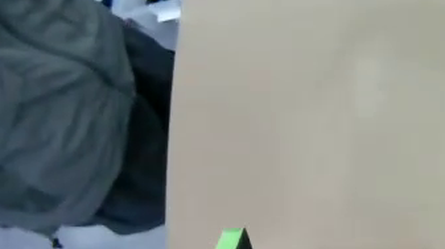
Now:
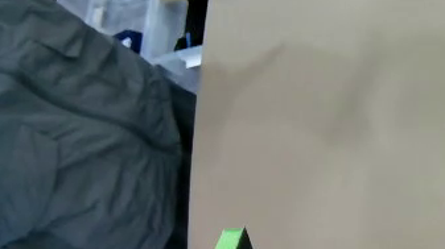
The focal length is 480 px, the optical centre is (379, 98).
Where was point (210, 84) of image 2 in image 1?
[189, 41]
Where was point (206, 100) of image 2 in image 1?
[184, 58]
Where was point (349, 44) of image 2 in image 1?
[335, 2]
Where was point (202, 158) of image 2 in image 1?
[181, 117]
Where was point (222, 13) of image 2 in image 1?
out of view
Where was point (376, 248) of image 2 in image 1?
[361, 212]
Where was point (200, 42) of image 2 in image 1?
out of view
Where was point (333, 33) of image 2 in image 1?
out of view
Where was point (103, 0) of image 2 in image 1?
out of view
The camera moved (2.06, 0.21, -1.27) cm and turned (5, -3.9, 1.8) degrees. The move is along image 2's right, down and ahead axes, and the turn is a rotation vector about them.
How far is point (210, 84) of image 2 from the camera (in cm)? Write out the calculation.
In image 1: (189, 41)
Lens distortion: too large to triangulate
Estimated depth ≈ 57.7 cm
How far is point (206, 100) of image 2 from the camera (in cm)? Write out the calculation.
In image 1: (184, 58)
Lens distortion: too large to triangulate
Estimated depth ≈ 56.9 cm
